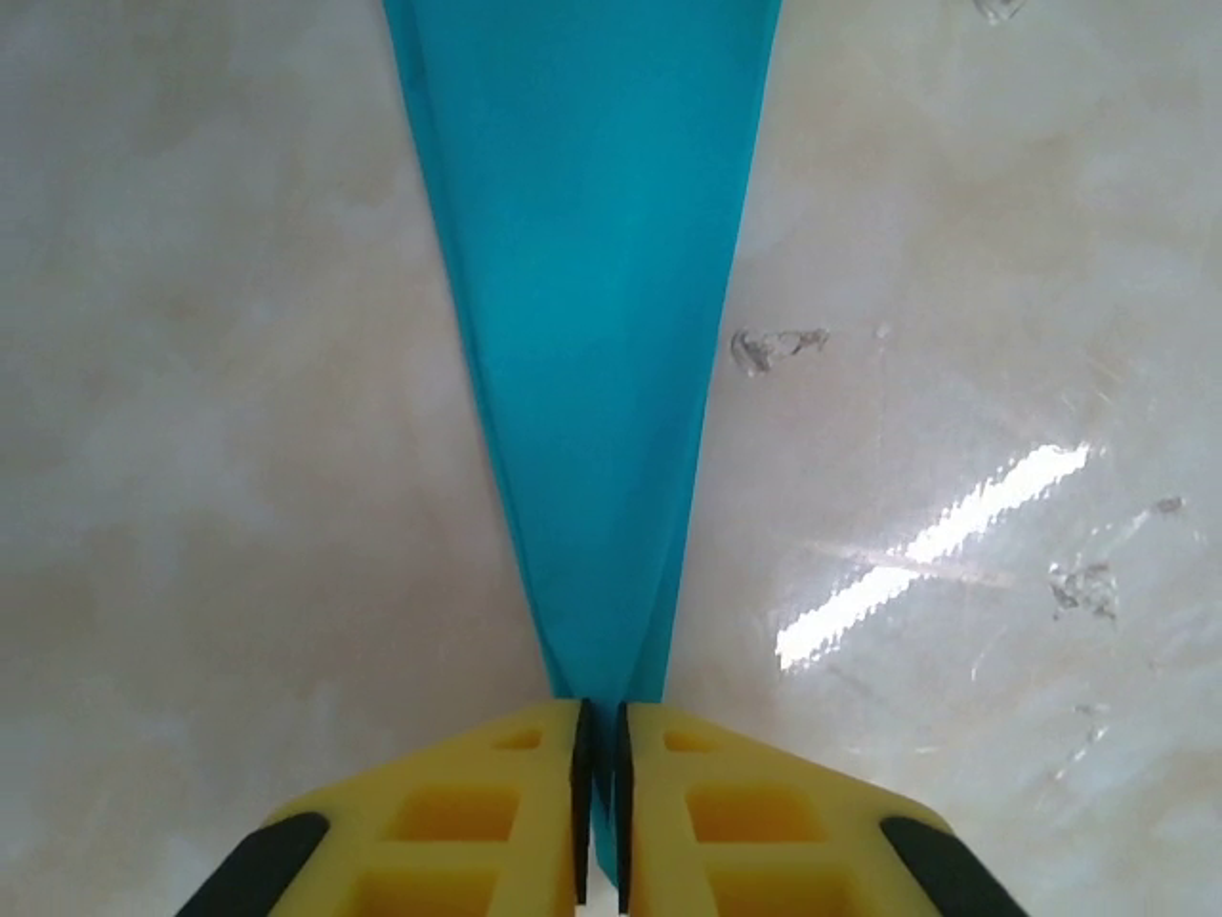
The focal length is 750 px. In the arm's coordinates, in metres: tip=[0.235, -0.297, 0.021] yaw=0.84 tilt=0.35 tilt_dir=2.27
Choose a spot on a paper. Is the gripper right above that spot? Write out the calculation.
Paper: at (592, 287)
Spot straight below the gripper: (602, 713)
Offset right in the picture ≈ -0.001 m
Offset up in the picture ≈ 0.057 m
Picture right, in the arm's axes = (cos(yaw), sin(yaw)) = (cos(0.84), sin(0.84)) = (0.667, 0.745)
Picture up, in the arm's axes = (-sin(yaw), cos(yaw)) = (-0.745, 0.667)
Move = offset right × picture right + offset up × picture up = -0.001 × (0.667, 0.745) + 0.057 × (-0.745, 0.667) = (-0.043, 0.037) m
New position = tip + move = (0.235, -0.297) + (-0.043, 0.037) = (0.192, -0.260) m
Length of the move = √((-0.043)² + 0.037²) = 0.057 m
Lined up (within 0.02 m)? 0.057 ≥ 0.02, so no
